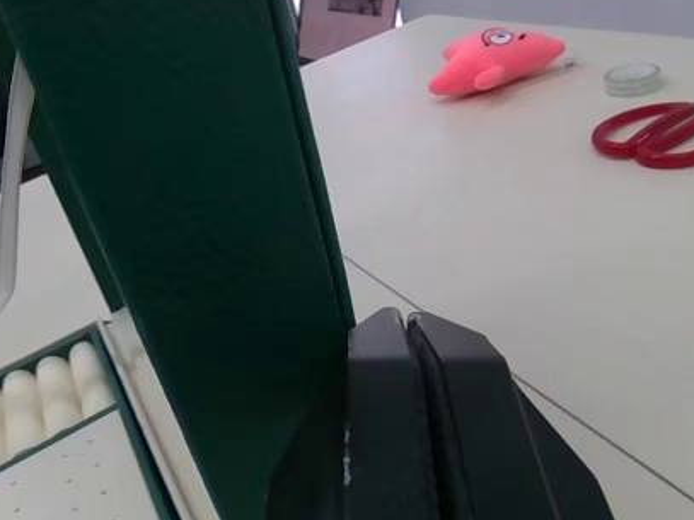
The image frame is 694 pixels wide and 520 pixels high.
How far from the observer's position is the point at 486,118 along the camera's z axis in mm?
538

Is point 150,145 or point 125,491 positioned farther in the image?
point 125,491

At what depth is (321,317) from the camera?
0.282 ft

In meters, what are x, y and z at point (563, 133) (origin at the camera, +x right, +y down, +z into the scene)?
(0.153, -0.088, 0.473)

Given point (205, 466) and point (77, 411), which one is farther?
point (77, 411)

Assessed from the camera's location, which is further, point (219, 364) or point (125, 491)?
point (125, 491)

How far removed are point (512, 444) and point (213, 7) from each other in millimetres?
54

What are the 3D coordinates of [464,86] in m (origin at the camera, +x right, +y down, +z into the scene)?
(0.101, -0.148, 0.577)

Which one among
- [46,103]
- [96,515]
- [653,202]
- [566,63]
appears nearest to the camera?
[46,103]

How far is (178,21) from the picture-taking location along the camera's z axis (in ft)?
0.23

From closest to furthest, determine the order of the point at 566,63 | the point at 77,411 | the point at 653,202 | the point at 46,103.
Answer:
the point at 46,103
the point at 77,411
the point at 653,202
the point at 566,63

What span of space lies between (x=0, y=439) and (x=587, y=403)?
246mm

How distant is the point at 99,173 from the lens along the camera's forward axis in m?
0.07

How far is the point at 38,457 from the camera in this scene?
25.5 centimetres

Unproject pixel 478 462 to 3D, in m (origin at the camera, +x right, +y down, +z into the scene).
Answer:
(0.012, 0.019, 0.061)

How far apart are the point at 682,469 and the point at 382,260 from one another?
0.20 meters

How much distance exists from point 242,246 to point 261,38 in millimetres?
24

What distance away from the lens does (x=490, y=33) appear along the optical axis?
0.57 meters

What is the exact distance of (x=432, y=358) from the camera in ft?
0.25

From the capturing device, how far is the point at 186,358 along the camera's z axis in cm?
8.2

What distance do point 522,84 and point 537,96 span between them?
3.6 cm

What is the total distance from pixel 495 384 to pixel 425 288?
29.1 cm

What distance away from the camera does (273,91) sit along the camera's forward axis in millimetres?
76
